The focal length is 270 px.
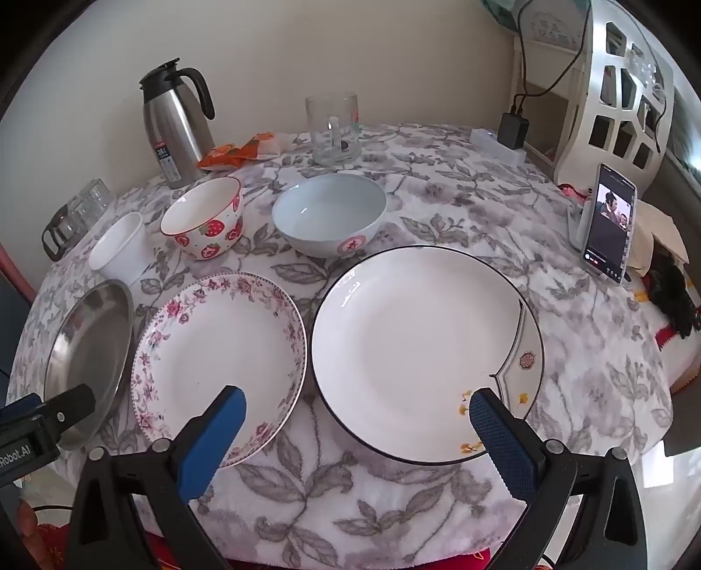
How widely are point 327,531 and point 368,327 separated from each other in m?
0.165

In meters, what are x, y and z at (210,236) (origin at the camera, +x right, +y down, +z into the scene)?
(-0.157, -0.079, 0.254)

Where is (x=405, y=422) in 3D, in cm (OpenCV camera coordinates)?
(3.6, 8.3, 18.2)

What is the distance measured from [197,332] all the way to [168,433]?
10.4 cm

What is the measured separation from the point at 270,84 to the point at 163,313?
52.3cm

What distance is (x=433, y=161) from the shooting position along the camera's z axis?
1.226ft

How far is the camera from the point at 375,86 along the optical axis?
44.1cm

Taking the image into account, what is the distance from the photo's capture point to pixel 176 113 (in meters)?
0.314

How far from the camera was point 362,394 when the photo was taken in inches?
7.67

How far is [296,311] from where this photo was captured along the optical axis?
208 millimetres

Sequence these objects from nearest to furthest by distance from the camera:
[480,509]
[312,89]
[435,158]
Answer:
[480,509] → [435,158] → [312,89]

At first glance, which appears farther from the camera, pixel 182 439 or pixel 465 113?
pixel 465 113

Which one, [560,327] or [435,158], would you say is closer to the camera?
[560,327]

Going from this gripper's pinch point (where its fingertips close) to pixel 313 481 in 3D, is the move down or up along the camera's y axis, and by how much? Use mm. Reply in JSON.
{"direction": "down", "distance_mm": 86}

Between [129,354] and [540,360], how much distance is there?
404 millimetres

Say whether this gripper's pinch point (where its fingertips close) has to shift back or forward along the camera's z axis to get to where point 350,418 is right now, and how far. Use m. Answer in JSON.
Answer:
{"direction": "forward", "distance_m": 0.037}

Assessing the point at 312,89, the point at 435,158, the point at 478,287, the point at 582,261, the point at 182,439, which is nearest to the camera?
the point at 182,439

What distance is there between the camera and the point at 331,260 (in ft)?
0.894

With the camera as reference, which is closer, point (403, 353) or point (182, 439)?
point (182, 439)

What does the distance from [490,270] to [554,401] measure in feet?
0.433

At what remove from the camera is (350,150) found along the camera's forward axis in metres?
0.373

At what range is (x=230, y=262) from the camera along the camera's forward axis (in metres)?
0.283

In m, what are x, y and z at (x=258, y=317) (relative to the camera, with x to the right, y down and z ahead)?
(-0.088, 0.008, 0.234)

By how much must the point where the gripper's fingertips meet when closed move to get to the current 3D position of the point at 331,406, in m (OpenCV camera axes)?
(-0.016, 0.027, 0.037)

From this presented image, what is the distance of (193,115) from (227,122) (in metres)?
0.126

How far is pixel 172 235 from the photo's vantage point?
0.235 metres

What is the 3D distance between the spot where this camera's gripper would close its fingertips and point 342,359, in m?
0.075
